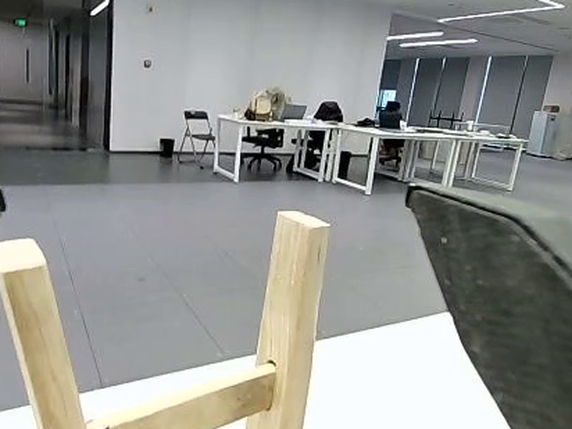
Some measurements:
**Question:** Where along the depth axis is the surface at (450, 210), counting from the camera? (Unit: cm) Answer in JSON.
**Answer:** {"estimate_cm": 8.4}

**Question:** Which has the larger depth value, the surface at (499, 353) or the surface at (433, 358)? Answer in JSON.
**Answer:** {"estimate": "surface at (433, 358)"}

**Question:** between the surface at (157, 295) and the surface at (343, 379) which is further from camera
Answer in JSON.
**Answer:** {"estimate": "surface at (157, 295)"}

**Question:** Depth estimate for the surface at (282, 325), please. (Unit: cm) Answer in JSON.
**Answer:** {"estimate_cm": 22.1}

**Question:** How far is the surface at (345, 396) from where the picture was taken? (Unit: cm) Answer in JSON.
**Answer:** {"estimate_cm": 46.6}

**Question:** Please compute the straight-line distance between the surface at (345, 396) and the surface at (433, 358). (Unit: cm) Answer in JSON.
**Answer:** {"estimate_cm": 15.5}

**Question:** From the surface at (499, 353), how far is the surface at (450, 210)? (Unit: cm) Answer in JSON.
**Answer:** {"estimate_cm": 2.5}

